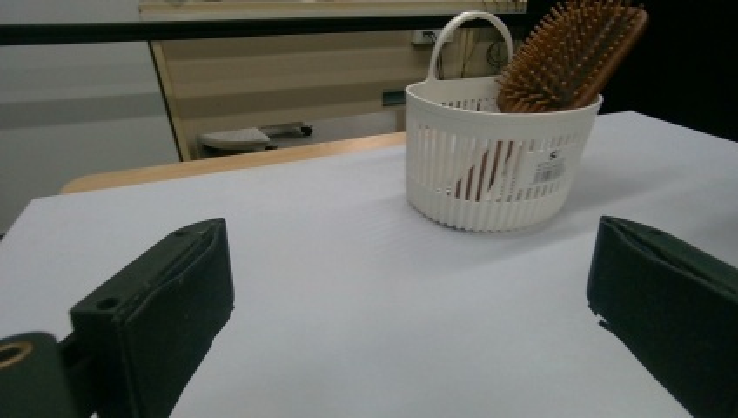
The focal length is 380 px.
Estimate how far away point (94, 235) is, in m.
0.303
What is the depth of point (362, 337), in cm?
21.7
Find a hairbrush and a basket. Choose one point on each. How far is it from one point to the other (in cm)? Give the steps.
Hairbrush: at (559, 70), depth ≈ 31.1 cm
Basket: at (489, 161), depth ≈ 27.0 cm
Gap across the image ≈ 10.7 cm
Depth gap = 31.1 - 27.0 = 4.1 cm
Straight-line distance = √(gap across the image² + depth gap²) = √(10.7² + 4.1²) = 11.5 cm
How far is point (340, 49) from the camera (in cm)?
140.2
